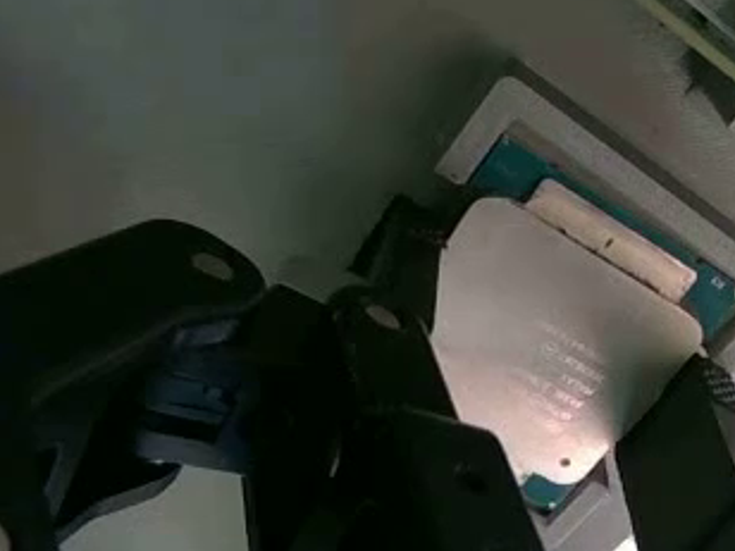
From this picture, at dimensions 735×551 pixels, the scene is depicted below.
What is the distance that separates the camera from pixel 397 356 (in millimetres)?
108

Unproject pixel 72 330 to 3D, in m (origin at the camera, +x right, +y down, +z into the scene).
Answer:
(-0.027, 0.005, 0.093)

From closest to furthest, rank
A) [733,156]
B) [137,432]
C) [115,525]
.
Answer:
[137,432]
[733,156]
[115,525]

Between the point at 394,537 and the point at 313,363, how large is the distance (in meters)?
0.032

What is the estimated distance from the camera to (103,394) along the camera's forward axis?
95 millimetres

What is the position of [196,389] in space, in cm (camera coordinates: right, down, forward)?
(-1.9, 1.3, 10.7)

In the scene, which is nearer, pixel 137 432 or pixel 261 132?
pixel 137 432

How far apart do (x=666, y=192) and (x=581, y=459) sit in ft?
0.157

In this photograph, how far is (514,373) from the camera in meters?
0.149

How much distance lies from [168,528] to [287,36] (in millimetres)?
102

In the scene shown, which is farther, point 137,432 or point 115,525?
point 115,525

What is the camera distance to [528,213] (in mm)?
139

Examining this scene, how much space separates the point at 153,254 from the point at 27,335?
22 millimetres

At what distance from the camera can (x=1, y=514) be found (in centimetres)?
7.0

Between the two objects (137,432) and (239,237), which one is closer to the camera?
(137,432)

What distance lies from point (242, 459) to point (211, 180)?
0.200ft

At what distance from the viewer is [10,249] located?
169 millimetres

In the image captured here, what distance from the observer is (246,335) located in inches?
4.35

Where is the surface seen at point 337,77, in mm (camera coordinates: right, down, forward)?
(-4, -29, 148)

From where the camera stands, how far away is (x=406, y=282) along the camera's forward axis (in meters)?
0.131

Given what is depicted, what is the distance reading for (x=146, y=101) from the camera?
15.4 centimetres

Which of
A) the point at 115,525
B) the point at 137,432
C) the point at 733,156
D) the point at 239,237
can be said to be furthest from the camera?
the point at 115,525
